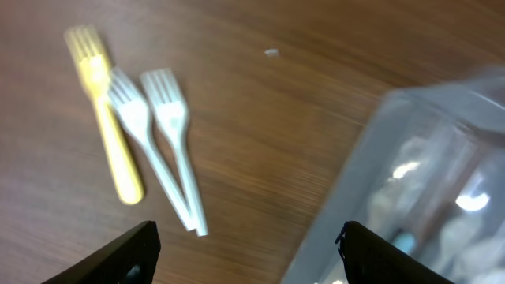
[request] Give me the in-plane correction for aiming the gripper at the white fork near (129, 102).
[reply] 11.4 centimetres to the left, 0.2 centimetres up
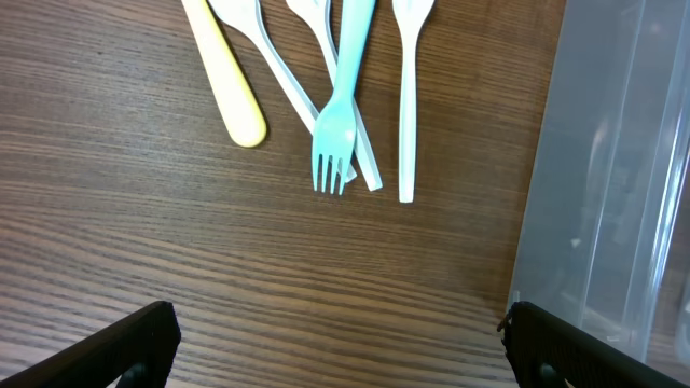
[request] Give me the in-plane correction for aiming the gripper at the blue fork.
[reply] 0.4 centimetres to the left, 1.9 centimetres up
